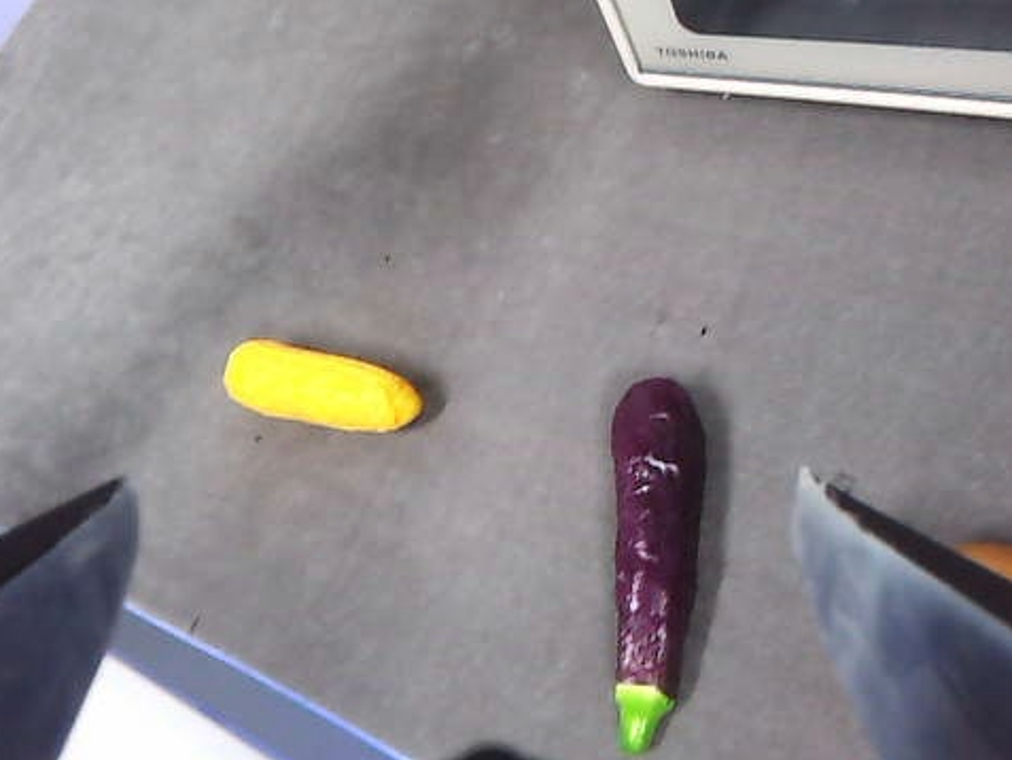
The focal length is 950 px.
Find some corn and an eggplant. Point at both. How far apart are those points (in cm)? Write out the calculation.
Corn: at (319, 387), depth ≈ 53.8 cm
Eggplant: at (654, 523), depth ≈ 43.1 cm
Gap in the image plane ≈ 17.7 cm
Depth gap = 53.8 − 43.1 = 10.7 cm
Total distance = √(gap in the image plane² + depth gap²) = √(17.7² + 10.7²) = 20.7 cm
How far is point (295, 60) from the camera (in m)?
0.743
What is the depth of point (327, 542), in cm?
53.7
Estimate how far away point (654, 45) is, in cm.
53.4
